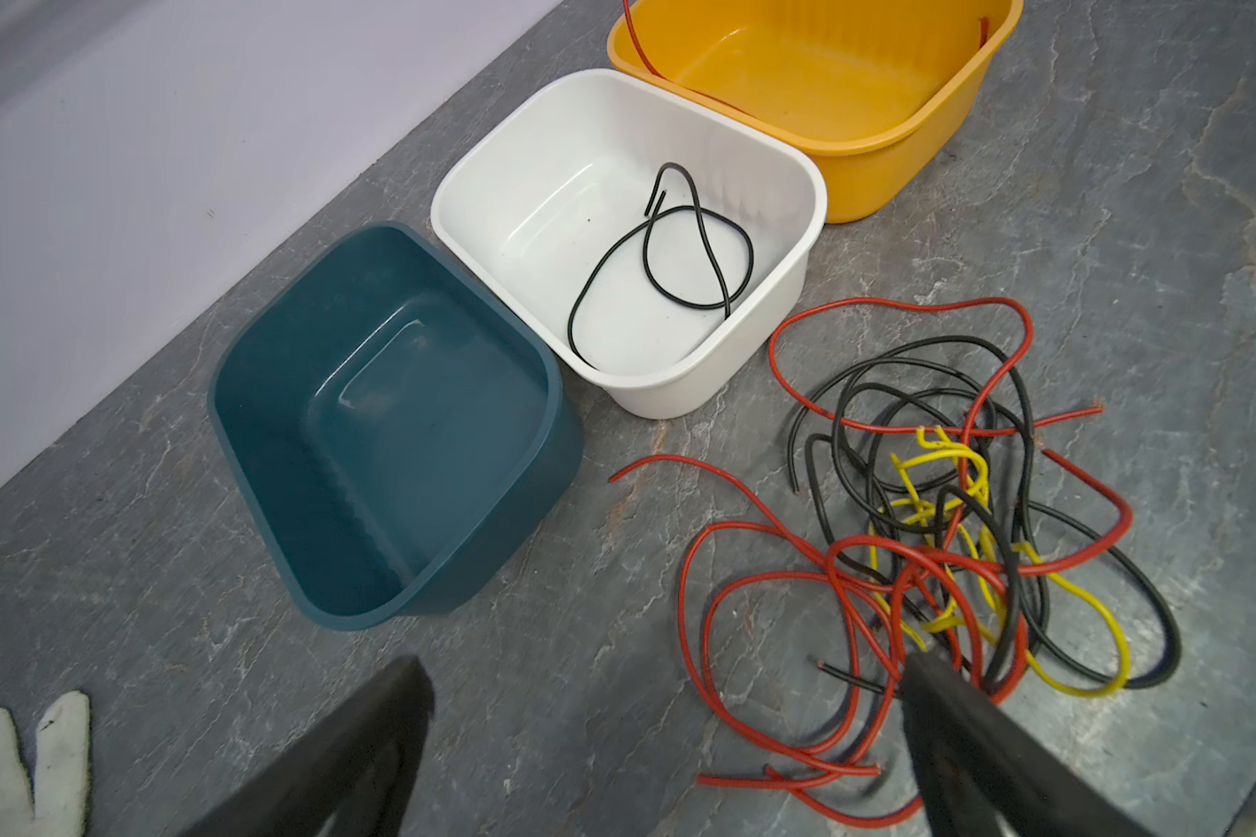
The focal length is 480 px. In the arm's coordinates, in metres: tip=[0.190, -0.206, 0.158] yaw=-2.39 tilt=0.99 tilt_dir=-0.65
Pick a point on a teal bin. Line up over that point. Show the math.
Teal bin: at (394, 420)
Spot straight below the gripper: (729, 690)
Error right in the image ≈ -0.223 m
Error up in the image ≈ 0.160 m
Image right, in the arm's axes = (cos(yaw), sin(yaw)) = (cos(-2.39), sin(-2.39)) = (-0.731, -0.683)
Image up, in the arm's axes = (-sin(yaw), cos(yaw)) = (0.683, -0.731)
Move = error right * image right + error up * image up = -0.223 * (-0.731, -0.683) + 0.160 * (0.683, -0.731) = (0.272, 0.035) m
New position = tip + move = (0.190, -0.206) + (0.272, 0.035) = (0.462, -0.171) m
Distance to move = sqrt(0.272^2 + 0.035^2) = 0.274 m
Lined up before the move (within 0.02 m)? 0.274 >= 0.02, so no
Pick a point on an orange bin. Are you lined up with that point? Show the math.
Orange bin: at (853, 77)
Spot straight below the gripper: (729, 690)
Error right in the image ≈ 0.127 m
Error up in the image ≈ 0.376 m
Image right, in the arm's axes = (cos(yaw), sin(yaw)) = (cos(-2.39), sin(-2.39)) = (-0.731, -0.683)
Image up, in the arm's axes = (-sin(yaw), cos(yaw)) = (0.683, -0.731)
Move = error right * image right + error up * image up = 0.127 * (-0.731, -0.683) + 0.376 * (0.683, -0.731) = (0.164, -0.362) m
New position = tip + move = (0.190, -0.206) + (0.164, -0.362) = (0.354, -0.568) m
Distance to move = sqrt(0.164^2 + (-0.362)^2) = 0.397 m
Lined up (within 0.02 m)? 0.397 >= 0.02, so no
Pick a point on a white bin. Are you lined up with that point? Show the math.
White bin: at (544, 195)
Spot straight below the gripper: (729, 690)
Error right in the image ≈ -0.116 m
Error up in the image ≈ 0.326 m
Image right, in the arm's axes = (cos(yaw), sin(yaw)) = (cos(-2.39), sin(-2.39)) = (-0.731, -0.683)
Image up, in the arm's axes = (-sin(yaw), cos(yaw)) = (0.683, -0.731)
Move = error right * image right + error up * image up = -0.116 * (-0.731, -0.683) + 0.326 * (0.683, -0.731) = (0.307, -0.159) m
New position = tip + move = (0.190, -0.206) + (0.307, -0.159) = (0.497, -0.365) m
Distance to move = sqrt(0.307^2 + (-0.159)^2) = 0.346 m
Lined up (within 0.02 m)? 0.346 >= 0.02, so no
